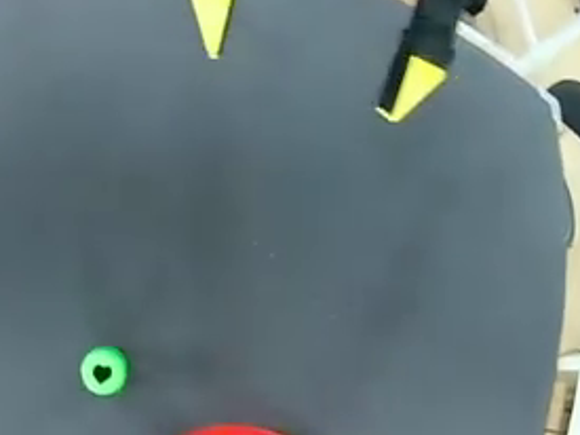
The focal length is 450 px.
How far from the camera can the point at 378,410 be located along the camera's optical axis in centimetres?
30.8

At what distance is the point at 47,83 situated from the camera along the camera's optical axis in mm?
296

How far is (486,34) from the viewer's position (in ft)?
5.595

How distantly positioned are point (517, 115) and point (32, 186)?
1.602 feet

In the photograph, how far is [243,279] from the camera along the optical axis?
30.1cm

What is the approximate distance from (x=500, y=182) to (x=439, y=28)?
263 mm

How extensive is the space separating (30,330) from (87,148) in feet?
0.440

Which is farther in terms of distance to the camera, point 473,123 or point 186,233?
point 473,123

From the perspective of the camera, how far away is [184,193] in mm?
305

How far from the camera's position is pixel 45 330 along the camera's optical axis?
0.814 feet

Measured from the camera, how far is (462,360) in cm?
34.4

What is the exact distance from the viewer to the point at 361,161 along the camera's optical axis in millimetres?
360

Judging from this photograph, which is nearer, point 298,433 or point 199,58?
point 298,433

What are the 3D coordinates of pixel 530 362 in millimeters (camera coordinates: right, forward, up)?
(242, 372, -120)

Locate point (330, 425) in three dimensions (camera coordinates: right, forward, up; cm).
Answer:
(3.5, 29.2, -14.3)

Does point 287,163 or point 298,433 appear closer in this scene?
point 298,433

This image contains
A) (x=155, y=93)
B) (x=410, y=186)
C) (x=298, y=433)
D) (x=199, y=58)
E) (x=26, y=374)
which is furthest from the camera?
(x=410, y=186)

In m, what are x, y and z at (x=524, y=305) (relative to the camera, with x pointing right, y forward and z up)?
(0.231, 0.384, -0.069)

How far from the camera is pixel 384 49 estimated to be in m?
0.410

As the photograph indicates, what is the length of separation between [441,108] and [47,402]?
417 millimetres

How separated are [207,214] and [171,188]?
3.1 cm

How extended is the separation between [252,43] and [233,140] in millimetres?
98

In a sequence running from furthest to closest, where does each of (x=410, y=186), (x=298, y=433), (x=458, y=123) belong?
(x=458, y=123)
(x=410, y=186)
(x=298, y=433)
